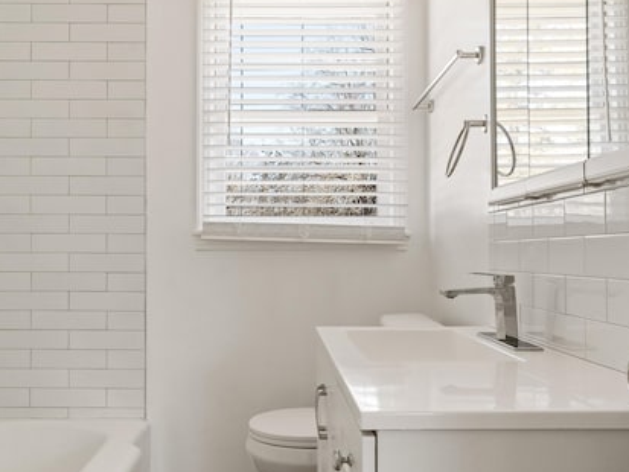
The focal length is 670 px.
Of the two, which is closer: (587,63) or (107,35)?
(587,63)

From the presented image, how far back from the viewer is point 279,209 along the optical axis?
9.10ft

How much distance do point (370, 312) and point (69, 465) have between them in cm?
131

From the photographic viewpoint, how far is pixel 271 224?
8.93ft

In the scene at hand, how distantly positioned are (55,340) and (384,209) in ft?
4.80

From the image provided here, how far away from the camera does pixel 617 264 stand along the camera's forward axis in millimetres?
1251

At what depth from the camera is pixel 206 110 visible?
2.77m

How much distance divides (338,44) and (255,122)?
473mm

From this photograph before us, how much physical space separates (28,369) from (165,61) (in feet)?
4.55

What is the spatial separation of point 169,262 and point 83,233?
0.38 metres

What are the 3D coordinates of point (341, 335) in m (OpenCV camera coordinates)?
(0.07, 0.24, 1.63)

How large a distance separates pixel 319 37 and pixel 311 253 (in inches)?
35.2

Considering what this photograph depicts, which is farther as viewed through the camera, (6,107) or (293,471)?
(6,107)

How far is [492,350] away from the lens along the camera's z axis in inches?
59.8

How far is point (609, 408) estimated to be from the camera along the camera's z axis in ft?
2.98

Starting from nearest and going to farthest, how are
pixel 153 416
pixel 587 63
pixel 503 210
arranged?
pixel 587 63, pixel 503 210, pixel 153 416

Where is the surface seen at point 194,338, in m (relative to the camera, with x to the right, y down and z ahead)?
(-0.49, 0.42, 2.73)

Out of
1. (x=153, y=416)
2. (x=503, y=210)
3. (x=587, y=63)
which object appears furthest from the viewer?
(x=153, y=416)

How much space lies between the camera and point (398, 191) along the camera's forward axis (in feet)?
9.24

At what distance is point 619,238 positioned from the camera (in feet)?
4.07

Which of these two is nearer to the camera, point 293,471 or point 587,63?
point 587,63

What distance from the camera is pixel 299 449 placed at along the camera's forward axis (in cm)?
212

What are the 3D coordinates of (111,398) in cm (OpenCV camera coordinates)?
(-83, 66, 270)
